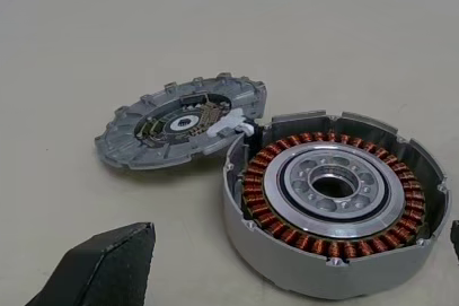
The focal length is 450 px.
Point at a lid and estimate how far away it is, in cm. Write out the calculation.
Pixel: (184, 121)
Edges: (97, 150), (265, 94)
Apparent size = √((265 − 97)² + (150 − 94)²) = 177 px
Real size ≈ 8.9 cm
Depth = focal length × real size / apparent size = 450 × 8.9 / 177 = 22.6 cm
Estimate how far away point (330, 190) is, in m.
0.20
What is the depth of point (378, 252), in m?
0.17
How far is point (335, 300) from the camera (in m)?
0.18
